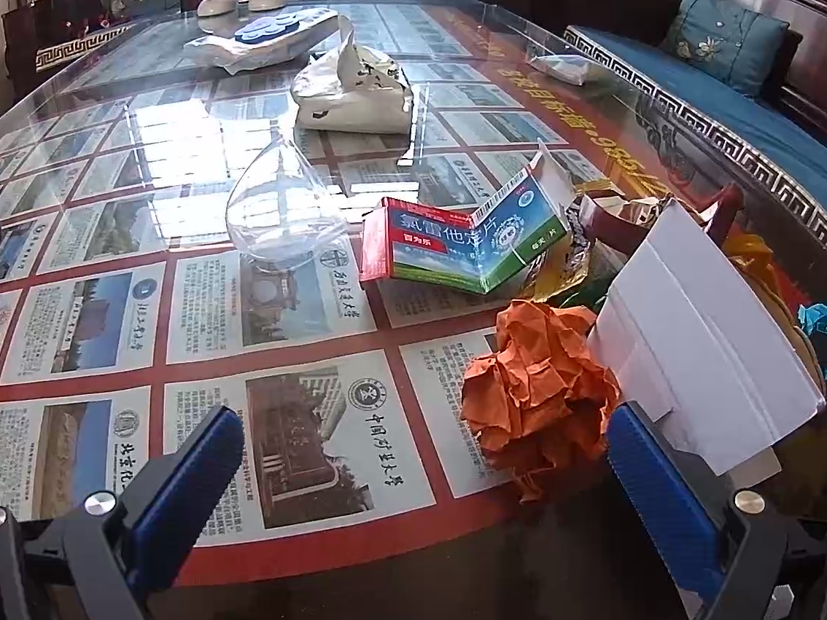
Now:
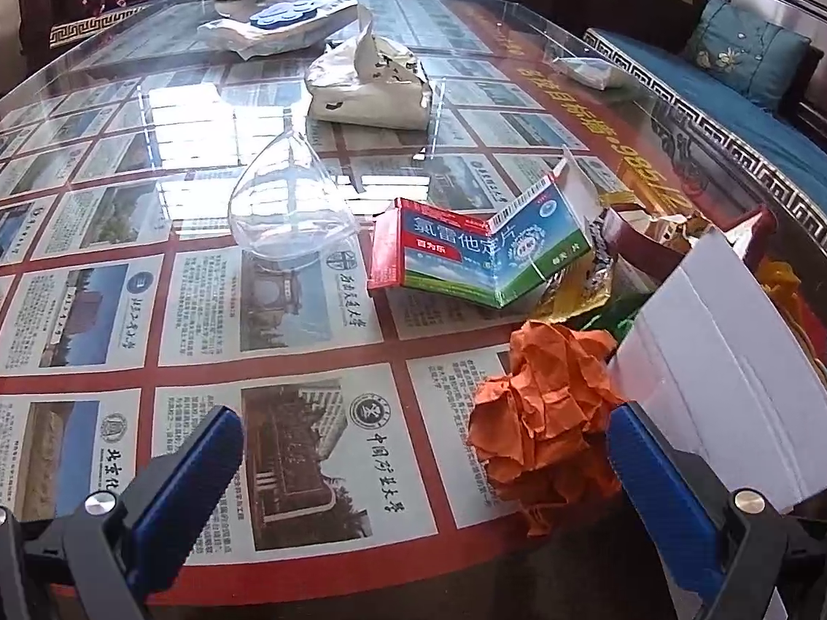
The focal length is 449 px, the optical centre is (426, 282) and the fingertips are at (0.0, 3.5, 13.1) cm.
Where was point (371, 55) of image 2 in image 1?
[353, 64]
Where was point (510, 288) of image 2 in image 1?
[494, 275]
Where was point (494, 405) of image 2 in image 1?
[482, 380]
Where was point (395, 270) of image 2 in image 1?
[385, 263]
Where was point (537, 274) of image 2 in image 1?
[518, 260]
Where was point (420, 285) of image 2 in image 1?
[409, 276]
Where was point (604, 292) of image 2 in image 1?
[582, 272]
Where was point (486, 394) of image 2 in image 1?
[474, 370]
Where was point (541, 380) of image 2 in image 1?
[525, 354]
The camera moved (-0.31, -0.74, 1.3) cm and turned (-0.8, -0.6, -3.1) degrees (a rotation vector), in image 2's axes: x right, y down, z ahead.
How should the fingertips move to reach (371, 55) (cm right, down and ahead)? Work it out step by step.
Match in image 1: (353, 64)
Lens distortion: too large to triangulate
Depth by eye ≈ 29.8 cm
Right of the camera ≈ -4.0 cm
Down from the camera ≈ -16.7 cm
Offset = (right, down, depth) − fingertips = (-4.0, -16.7, 29.8) − (0.0, 3.5, 13.1) = (-4.0, -20.2, 16.7) cm
Between the fingers? no
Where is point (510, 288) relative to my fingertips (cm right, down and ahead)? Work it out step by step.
Match in image 1: (494, 275)
Lens distortion: small
Without the rotation = (494, 275) rotated by (0.8, 0.6, 3.1) degrees = (499, 273)
Parallax in y = 273 − 288 = -15 px
Pixels from centre = 273 − 282 = -9 px
Depth = (focal length × move down − pixels from centre × move ahead) / parallax = (449 × (-0.74) − (-9) × 1.3) / (-15) = (-332.26 − (-11.7)) / (-15) = -320.56 / (-15) = 21.4 cm
Right of the camera = (x − centre x) × depth / focal length = (510 − 426) × 21.4 / 449 = 4.0 cm
Down from the camera = (y − centre y) × depth / focal length = (288 − 282) × 21.4 / 449 = 0.3 cm
Offset = (right, down, depth) − fingertips = (4.0, 0.3, 21.4) − (0.0, 3.5, 13.1) = (4.0, -3.2, 8.3) cm
Between the fingers? no
